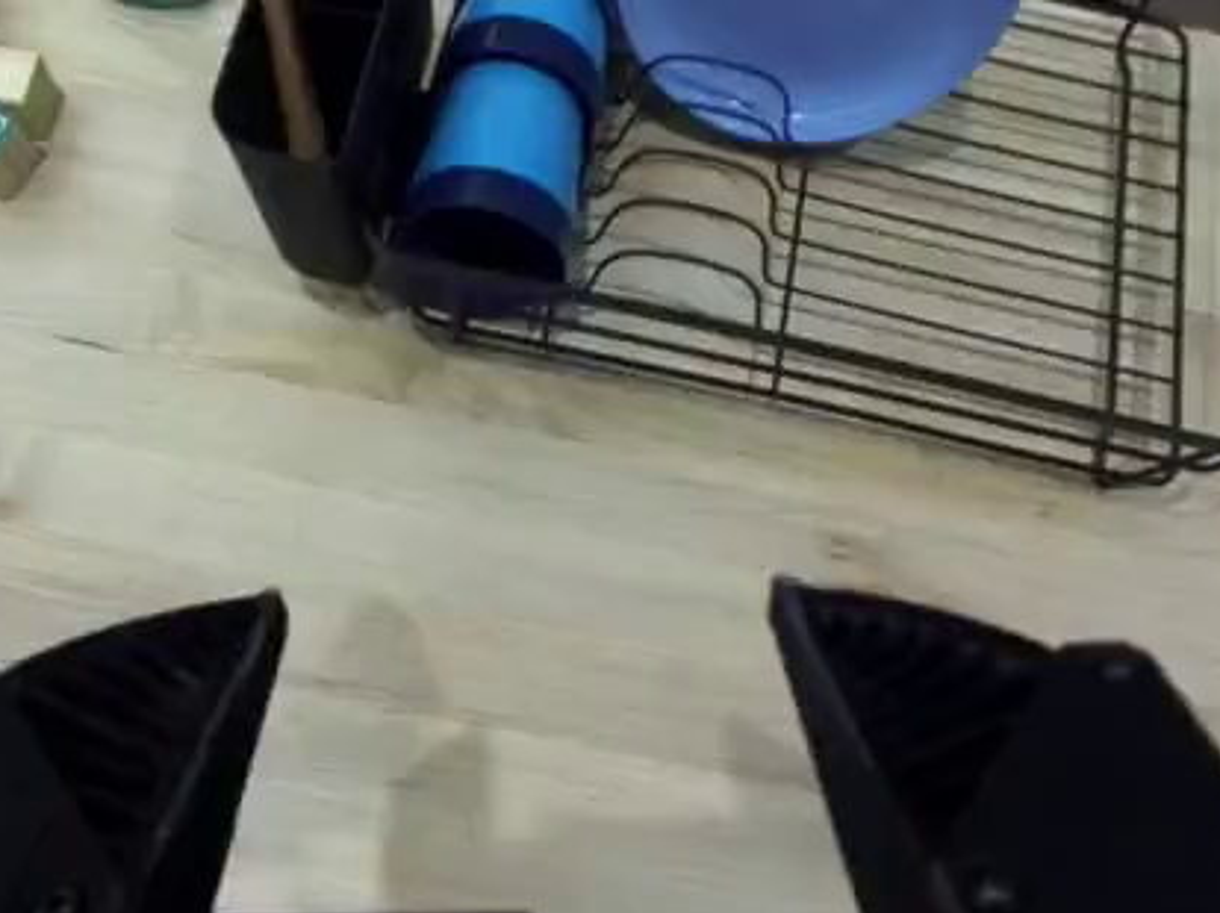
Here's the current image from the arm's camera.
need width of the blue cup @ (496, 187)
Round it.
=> approximately 6 centimetres
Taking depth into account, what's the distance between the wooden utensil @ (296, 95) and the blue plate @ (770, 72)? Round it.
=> approximately 24 centimetres
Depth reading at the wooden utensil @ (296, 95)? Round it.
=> approximately 42 centimetres
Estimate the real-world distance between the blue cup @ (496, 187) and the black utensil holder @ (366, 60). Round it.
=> approximately 8 centimetres
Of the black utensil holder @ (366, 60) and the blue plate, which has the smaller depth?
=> the black utensil holder
